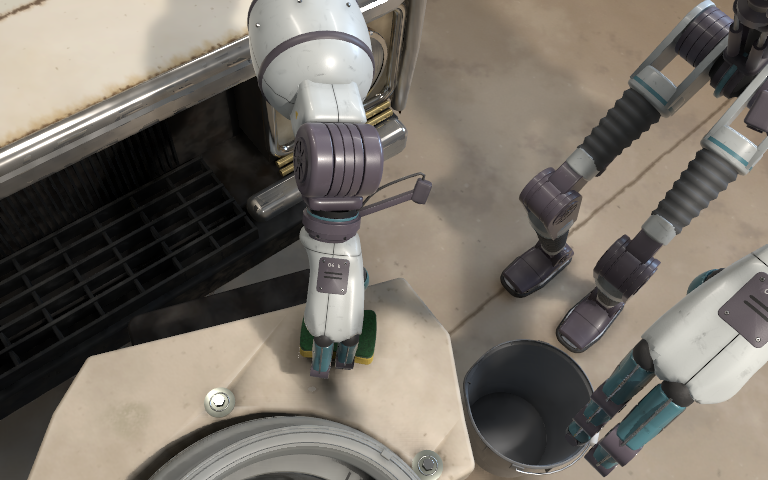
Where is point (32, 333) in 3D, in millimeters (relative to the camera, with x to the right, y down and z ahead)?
(-646, 172, 1330)

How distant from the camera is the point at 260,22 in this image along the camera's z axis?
821 mm

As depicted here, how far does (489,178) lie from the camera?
2123 millimetres

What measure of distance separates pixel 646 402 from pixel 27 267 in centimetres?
124.7

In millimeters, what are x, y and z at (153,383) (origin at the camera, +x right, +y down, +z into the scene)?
(-289, 180, 906)

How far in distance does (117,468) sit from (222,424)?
0.424ft

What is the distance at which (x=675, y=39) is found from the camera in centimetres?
139.4

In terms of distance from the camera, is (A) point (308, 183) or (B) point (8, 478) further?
(B) point (8, 478)

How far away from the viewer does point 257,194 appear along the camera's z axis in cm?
153.1

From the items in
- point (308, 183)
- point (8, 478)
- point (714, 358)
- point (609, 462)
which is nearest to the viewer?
point (714, 358)

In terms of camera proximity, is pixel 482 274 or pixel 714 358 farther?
pixel 482 274

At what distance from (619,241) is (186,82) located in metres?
0.869

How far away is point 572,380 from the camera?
1603mm

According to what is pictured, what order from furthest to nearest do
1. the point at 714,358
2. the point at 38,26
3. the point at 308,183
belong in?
1. the point at 38,26
2. the point at 308,183
3. the point at 714,358

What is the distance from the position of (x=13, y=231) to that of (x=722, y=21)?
1.412 metres

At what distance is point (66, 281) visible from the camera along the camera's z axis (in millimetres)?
1420

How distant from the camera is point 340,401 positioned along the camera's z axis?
2.995 ft

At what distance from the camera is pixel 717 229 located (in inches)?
82.48

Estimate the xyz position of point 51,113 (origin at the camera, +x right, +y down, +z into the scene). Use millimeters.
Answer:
(-504, -192, 1097)

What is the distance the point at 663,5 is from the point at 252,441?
7.663 ft

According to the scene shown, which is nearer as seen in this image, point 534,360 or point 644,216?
point 534,360

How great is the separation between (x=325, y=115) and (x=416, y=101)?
150.7 cm

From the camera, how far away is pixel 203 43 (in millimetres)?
1194
